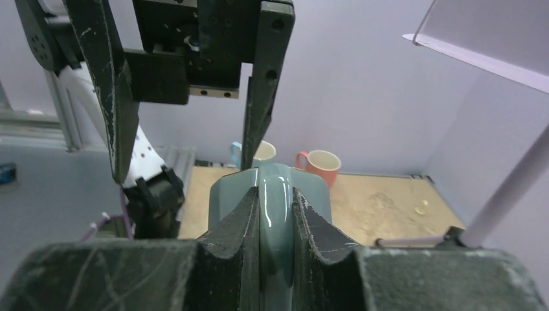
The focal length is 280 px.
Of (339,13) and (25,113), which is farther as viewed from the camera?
(25,113)

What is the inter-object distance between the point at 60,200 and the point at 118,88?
0.535 metres

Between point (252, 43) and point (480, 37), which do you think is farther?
point (480, 37)

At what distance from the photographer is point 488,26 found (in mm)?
246

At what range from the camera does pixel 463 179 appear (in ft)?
2.572

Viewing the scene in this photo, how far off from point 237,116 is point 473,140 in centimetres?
64.7

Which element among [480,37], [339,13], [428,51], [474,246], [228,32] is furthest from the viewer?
[428,51]

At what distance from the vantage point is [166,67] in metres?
0.209

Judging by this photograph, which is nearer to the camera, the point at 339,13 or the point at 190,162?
the point at 339,13

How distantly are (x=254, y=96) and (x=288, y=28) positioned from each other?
4.9 cm

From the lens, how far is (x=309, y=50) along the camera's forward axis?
0.669 metres

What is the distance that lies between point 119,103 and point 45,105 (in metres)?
0.760

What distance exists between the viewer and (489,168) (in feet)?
2.334

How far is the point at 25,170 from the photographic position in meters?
0.620

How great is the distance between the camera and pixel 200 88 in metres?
0.235

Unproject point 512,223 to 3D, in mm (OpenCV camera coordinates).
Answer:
(536, 147, 640)

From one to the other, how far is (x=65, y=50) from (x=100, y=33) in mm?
305

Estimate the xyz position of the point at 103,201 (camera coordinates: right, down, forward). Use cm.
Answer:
(-37.1, 8.8, 58.9)

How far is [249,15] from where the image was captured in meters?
0.184

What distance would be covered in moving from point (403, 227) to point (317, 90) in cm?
40.4

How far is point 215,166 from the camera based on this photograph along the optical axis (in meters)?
0.788

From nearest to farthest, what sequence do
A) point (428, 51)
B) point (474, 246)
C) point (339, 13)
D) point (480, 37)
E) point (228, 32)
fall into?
1. point (228, 32)
2. point (480, 37)
3. point (474, 246)
4. point (339, 13)
5. point (428, 51)

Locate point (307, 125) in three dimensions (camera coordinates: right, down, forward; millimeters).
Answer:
(77, -95, 789)
